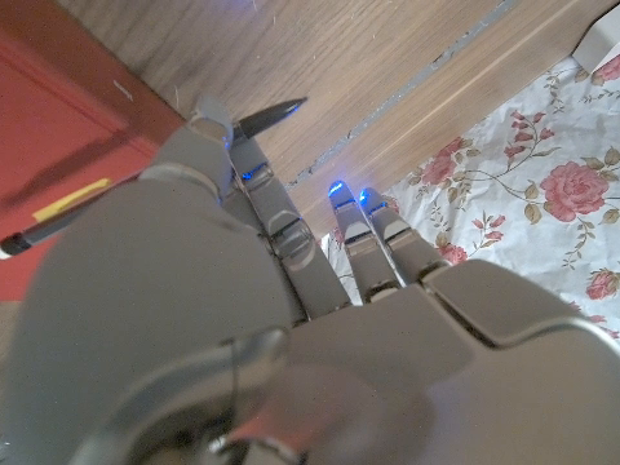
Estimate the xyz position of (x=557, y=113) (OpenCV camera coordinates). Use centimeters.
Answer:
(40.7, -18.0, 45.1)

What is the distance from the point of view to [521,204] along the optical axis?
1.434ft

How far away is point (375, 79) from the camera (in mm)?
266

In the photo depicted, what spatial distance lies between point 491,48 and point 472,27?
2.73 inches

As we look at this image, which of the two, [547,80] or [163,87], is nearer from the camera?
[163,87]

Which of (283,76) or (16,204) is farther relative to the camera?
(283,76)

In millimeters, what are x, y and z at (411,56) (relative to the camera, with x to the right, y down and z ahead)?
(94, -149, 263)

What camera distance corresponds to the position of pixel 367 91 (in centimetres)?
27.4

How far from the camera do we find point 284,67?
209mm

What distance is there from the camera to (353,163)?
1.280 ft

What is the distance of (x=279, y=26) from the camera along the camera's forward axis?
0.596 ft

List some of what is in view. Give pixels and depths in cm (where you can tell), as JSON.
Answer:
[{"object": "pencil", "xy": [62, 224]}, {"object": "notebook", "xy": [0, 116], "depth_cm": 11.9}]

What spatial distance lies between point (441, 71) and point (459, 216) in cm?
25.1

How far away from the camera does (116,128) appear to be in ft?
0.477

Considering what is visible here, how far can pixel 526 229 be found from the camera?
0.430 metres

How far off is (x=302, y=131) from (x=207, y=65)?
112 millimetres

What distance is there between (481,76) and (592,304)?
1.080 feet

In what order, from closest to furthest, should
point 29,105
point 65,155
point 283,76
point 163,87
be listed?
point 29,105 < point 65,155 < point 163,87 < point 283,76
